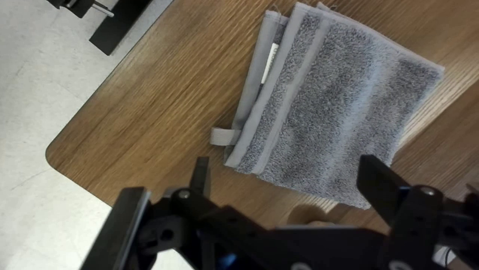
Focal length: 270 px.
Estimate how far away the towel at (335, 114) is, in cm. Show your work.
Physical size ~ 18.4 cm
Edge pixels: (301, 192), (373, 30)
Apparent size = sqrt((373 - 301)**2 + (192 - 30)**2) = 177 px
Depth = focal length * physical size / apparent size = 270 * 18.4 / 177 = 28.1 cm
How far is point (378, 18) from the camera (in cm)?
27.8
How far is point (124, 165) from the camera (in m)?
0.291
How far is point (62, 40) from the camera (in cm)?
87.3
